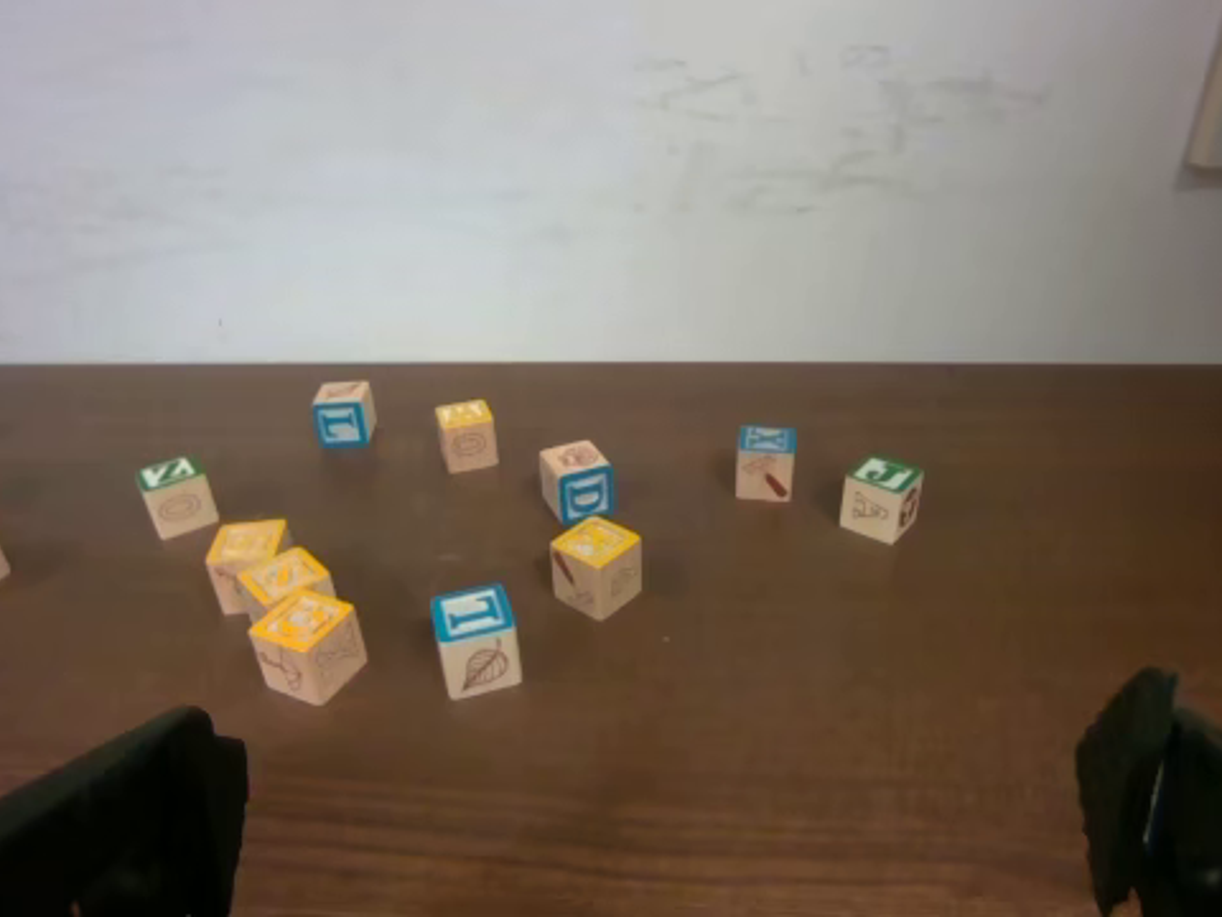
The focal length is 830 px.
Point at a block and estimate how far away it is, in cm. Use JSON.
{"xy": [309, 632], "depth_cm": 32.4}
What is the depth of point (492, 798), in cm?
29.0
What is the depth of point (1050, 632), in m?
0.357
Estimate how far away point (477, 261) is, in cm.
59.5
